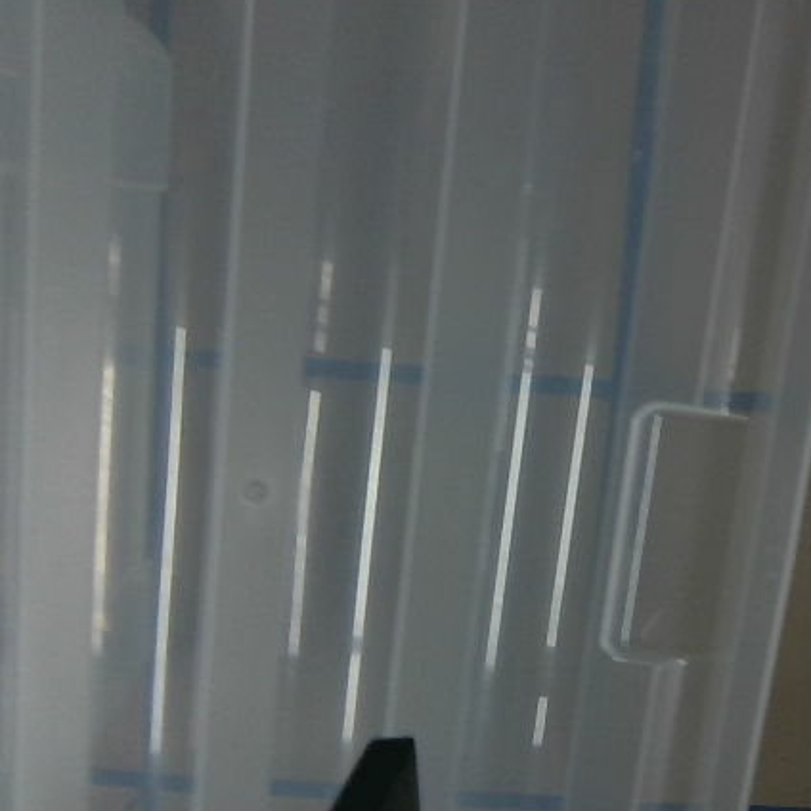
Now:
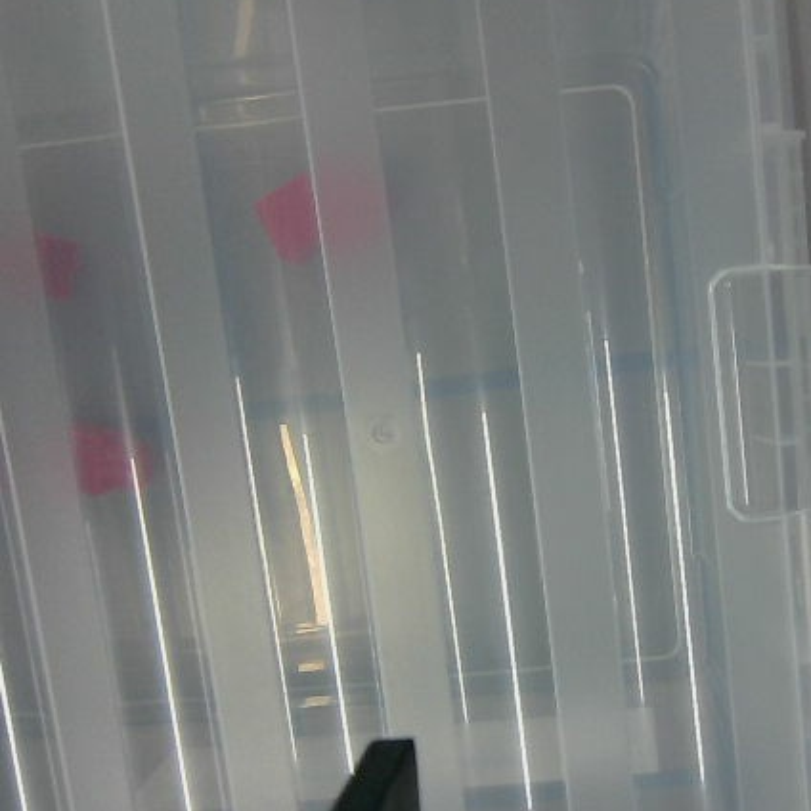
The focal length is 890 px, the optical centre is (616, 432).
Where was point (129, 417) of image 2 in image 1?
out of view
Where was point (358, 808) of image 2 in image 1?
on the gripper
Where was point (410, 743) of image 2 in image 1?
on the gripper
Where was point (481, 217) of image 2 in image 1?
out of view
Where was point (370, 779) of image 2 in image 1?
on the gripper
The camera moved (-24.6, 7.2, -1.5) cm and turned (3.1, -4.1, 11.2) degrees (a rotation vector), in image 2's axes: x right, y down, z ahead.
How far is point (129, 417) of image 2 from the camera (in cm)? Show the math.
Same point in image 1: out of view, so can't triangulate
Depth ≈ 36.8 cm
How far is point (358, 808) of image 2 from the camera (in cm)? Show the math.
Same point in image 1: it moves with the camera, so can't triangulate
Depth ≈ 12.2 cm
